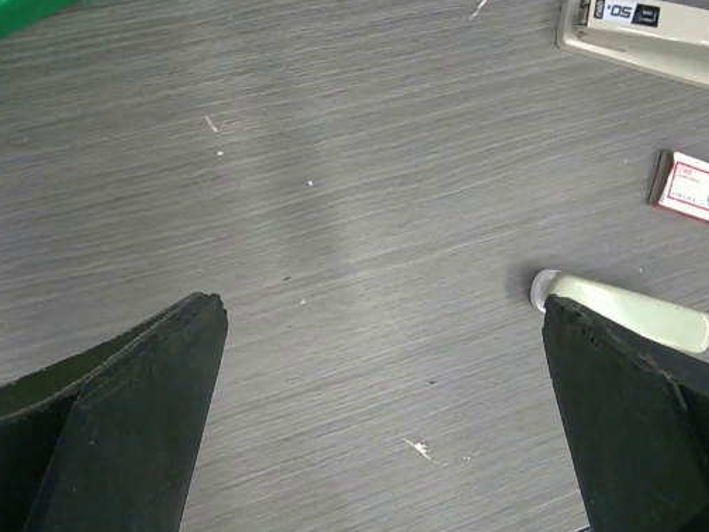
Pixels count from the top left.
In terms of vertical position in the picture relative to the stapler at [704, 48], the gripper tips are further down.
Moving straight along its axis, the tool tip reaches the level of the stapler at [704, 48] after 225 mm.
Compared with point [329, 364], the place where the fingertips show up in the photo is higher.
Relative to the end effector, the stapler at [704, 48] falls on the right.
